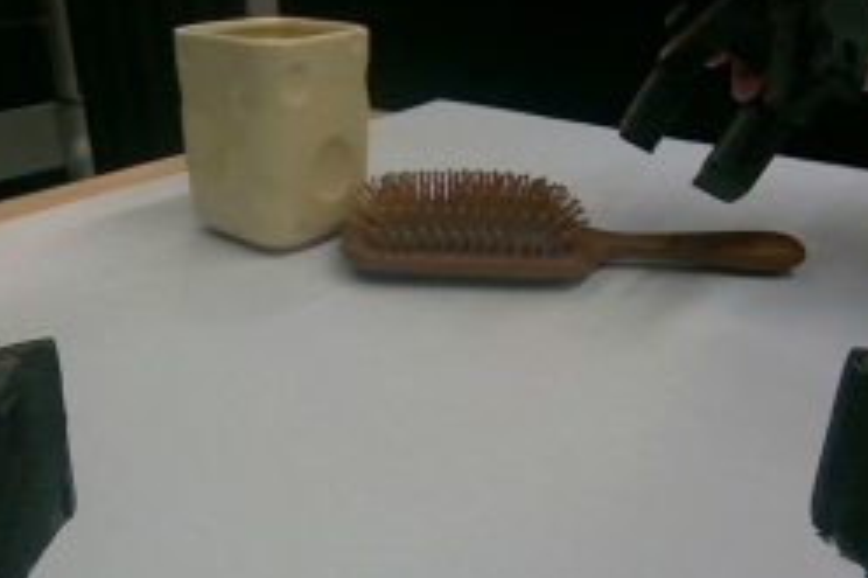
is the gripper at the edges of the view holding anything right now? no, there's nothing between its jaws.
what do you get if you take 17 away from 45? 28
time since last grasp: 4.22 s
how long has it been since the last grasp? 4.22 s
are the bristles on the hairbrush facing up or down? facing up
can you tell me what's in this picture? a pale yellow cup with round dimples and a brown hairbrush sit on a white tabletop, with dark gripper parts around the edges.
Measure the straight-line distance from the cup at column 267, row 131 to the brush at column 540, row 236. 14.3 centimeters
